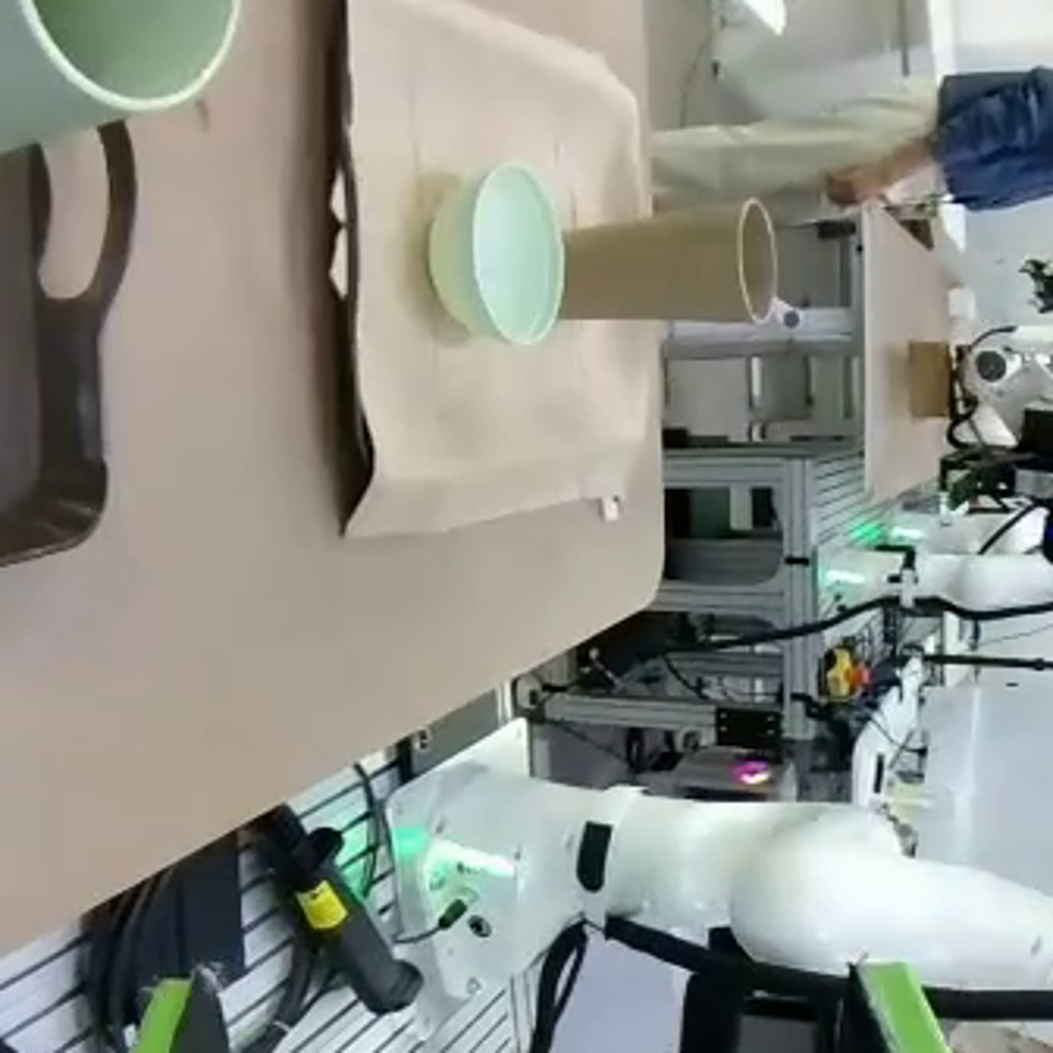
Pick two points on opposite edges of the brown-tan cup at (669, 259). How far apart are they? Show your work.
Real size: about 7.2 cm
Edge pixels: (669, 214), (669, 318)
Size in pixels = 318 - 214 = 104 px
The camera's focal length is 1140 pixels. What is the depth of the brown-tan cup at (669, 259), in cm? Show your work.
Depth = focal length * real size / size in pixels = 1140 * 7.2 / 104 = 78.9 cm
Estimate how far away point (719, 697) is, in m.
2.62
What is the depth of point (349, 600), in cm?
63.6
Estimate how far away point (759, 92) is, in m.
3.98
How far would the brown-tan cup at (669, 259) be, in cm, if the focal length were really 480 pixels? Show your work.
Depth = focal length * real size / size in pixels = 480 * 7.2 / 104 = 33.2 cm
